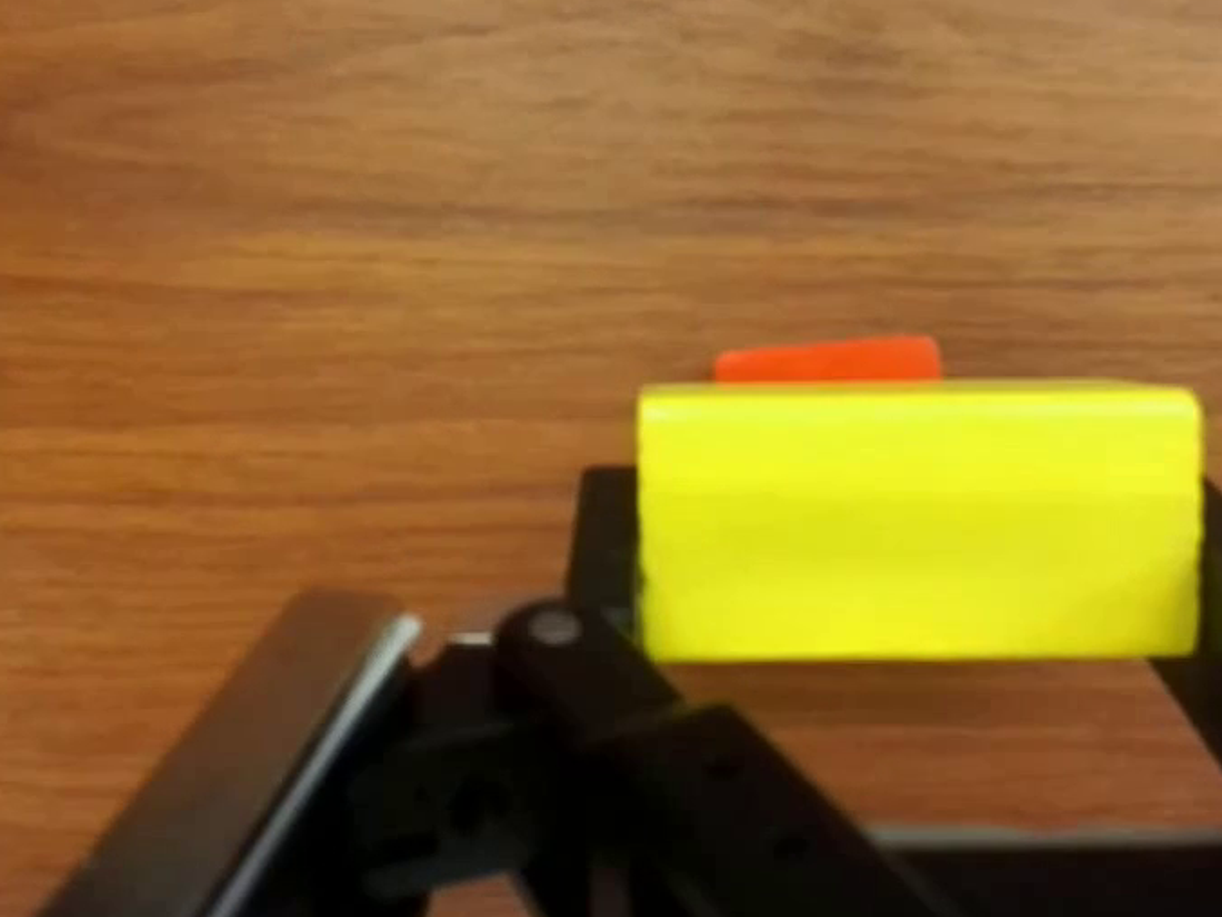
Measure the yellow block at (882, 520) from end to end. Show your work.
Physical size ≈ 6.0 cm
Endpoints: (641, 522), (1199, 518)
Apparent size = √((1199 − 641)² + (522 − 518)²) = 558 px
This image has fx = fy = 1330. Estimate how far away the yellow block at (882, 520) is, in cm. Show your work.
Depth = focal length × physical size / apparent size = 1330 × 6.0 / 558 = 14.3 cm
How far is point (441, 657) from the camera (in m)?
0.124
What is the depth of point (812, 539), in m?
0.142
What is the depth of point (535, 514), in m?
0.209
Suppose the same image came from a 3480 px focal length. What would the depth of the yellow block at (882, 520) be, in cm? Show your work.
Depth = focal length × physical size / apparent size = 3480 × 6.0 / 558 = 37.4 cm
